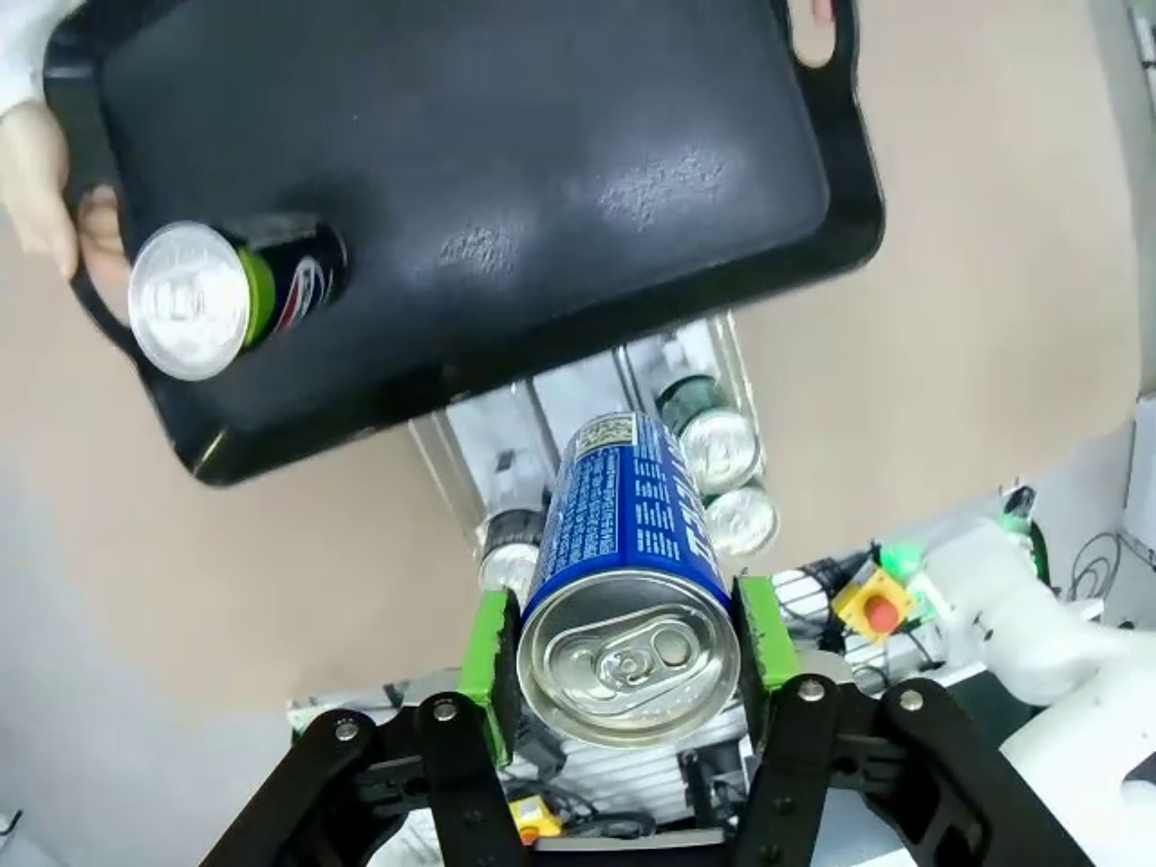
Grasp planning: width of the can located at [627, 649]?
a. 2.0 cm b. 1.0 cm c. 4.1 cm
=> c
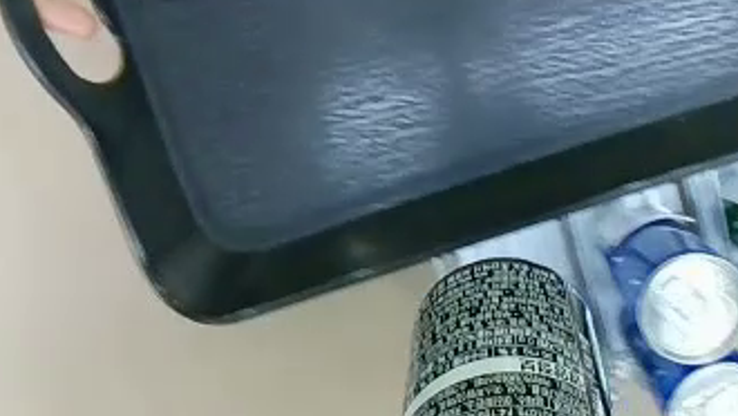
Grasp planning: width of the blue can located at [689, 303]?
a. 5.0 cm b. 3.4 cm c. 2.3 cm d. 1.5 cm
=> a
